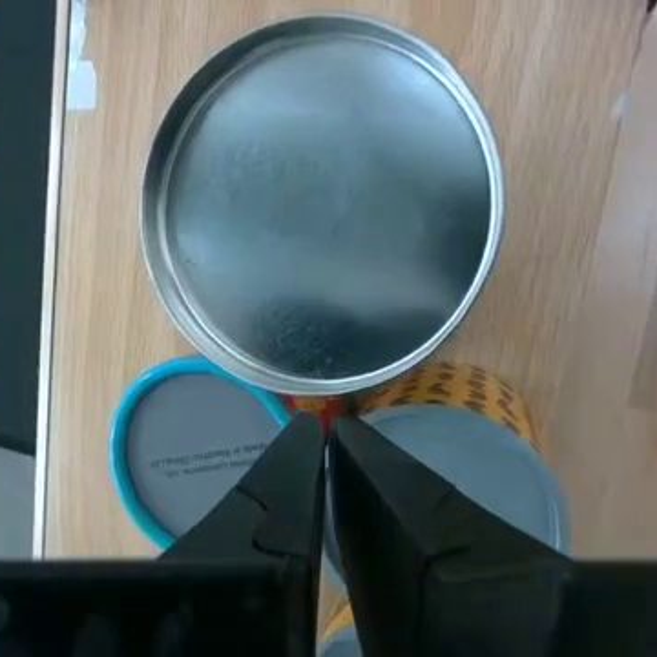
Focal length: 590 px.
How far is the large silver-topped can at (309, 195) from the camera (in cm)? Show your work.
Physical span ~ 7.0 cm
Edge pixels: (172, 104), (473, 304)
Span in the image = sqrt((473 - 172)**2 + (304 - 104)**2) = 361 px
Distance from the camera = focal length * physical span / span in the image = 590 * 7.0 / 361 = 11.4 cm
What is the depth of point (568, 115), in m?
0.175
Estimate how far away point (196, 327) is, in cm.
12.3
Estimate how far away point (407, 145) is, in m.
0.109
